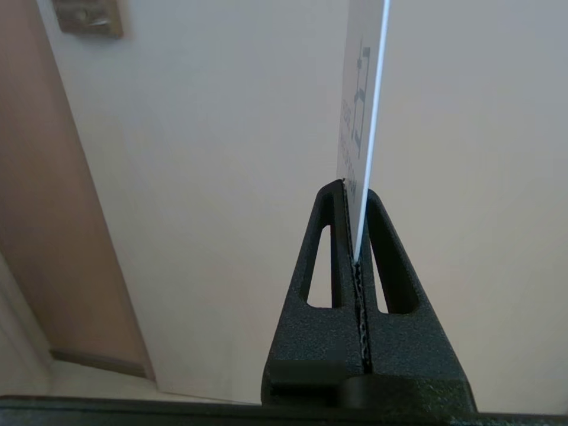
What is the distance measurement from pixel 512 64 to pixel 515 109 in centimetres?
5.6

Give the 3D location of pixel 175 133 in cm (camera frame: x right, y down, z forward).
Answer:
(-15.4, -11.3, 55.5)

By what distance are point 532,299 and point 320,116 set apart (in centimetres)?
47.3

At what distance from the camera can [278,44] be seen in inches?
18.19

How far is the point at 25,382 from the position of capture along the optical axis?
0.911 meters

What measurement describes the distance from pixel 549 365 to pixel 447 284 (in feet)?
1.006

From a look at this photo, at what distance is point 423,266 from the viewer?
61.1 cm

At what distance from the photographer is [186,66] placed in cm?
49.8

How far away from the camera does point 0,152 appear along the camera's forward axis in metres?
0.676

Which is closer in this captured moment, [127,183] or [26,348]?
[127,183]

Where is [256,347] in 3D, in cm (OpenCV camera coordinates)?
(-5.8, 28.2, 80.9)

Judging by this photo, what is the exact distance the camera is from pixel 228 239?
0.651 m

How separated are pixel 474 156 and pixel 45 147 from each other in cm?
66.7

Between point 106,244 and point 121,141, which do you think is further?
point 106,244

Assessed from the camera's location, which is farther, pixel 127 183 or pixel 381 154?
pixel 127 183

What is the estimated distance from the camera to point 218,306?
2.479ft

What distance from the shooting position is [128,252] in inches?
28.01
